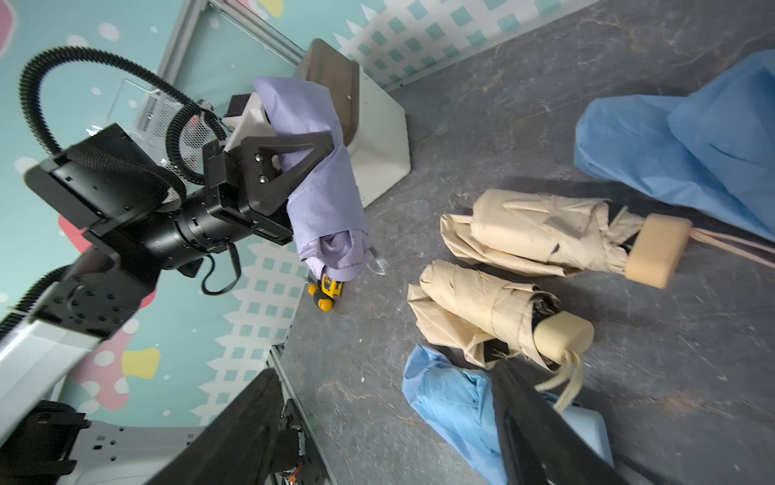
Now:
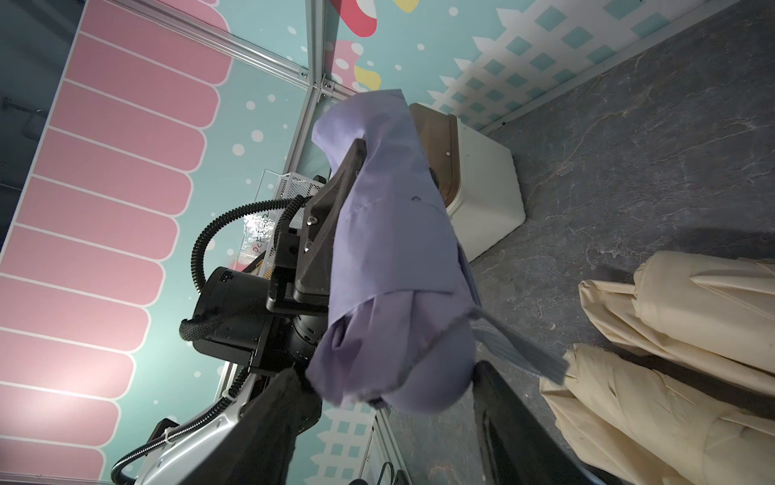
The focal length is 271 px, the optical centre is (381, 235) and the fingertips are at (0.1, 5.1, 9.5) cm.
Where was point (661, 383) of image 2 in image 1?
[478, 274]
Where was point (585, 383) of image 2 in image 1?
[436, 285]
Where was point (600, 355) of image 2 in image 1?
[447, 265]
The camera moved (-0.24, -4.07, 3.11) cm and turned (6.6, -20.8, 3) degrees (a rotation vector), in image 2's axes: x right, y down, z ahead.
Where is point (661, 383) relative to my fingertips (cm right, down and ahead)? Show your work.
In image 1: (478, 274)
Lens distortion: small, but non-square pixels can throw off triangulation
Depth by eye: about 20.3 cm
Right of the camera: about 21.1 cm
Down from the camera: about 10.4 cm
Offset = (right, down, depth) - fingertips = (21.1, 10.4, 20.3) - (0.1, 5.1, 9.5) = (21.0, 5.3, 10.8) cm
Between the fingers? no
